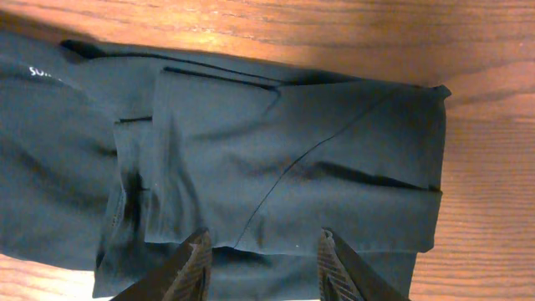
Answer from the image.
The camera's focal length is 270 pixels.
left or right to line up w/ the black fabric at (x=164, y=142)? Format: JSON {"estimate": "left"}
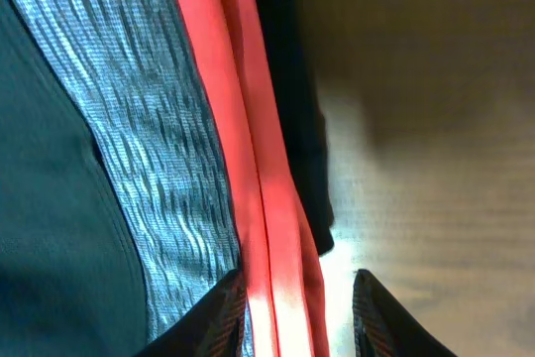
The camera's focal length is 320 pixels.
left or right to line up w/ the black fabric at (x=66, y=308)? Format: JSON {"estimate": "left"}
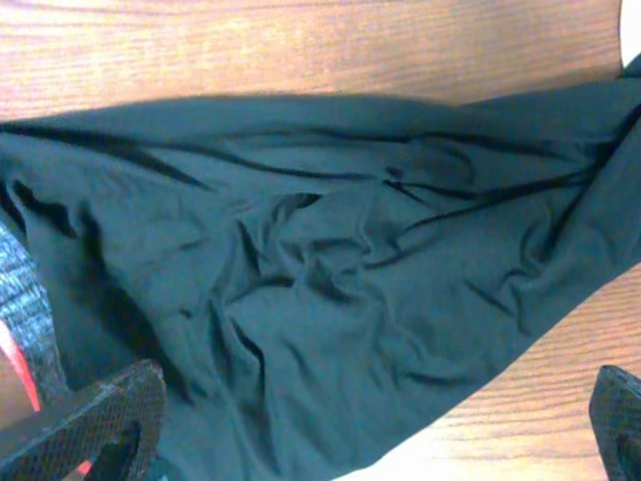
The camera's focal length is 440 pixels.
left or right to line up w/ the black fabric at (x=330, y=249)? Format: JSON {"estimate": "left"}
